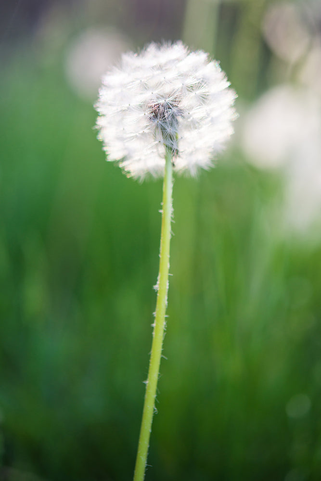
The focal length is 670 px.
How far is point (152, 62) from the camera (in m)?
0.21
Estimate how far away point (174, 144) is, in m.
0.20
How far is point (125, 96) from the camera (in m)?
0.21
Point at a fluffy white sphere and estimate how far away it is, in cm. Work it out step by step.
Position in the image: (165, 110)
Endpoints: (97, 136), (228, 86)
Span in pixels = √((228 - 97)² + (136 - 86)²) = 140 px
True span ≈ 4.4 cm
Distance from the camera = focal length · true span / span in pixels = 670 · 4.4 / 140 = 21.1 cm
